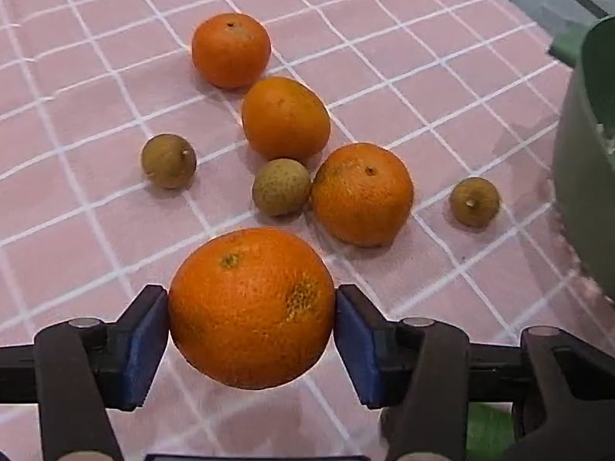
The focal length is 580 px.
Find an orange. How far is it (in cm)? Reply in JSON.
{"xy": [251, 300], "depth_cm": 12.9}
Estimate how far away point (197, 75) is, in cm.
32.2
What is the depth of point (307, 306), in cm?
13.2
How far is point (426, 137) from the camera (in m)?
0.31
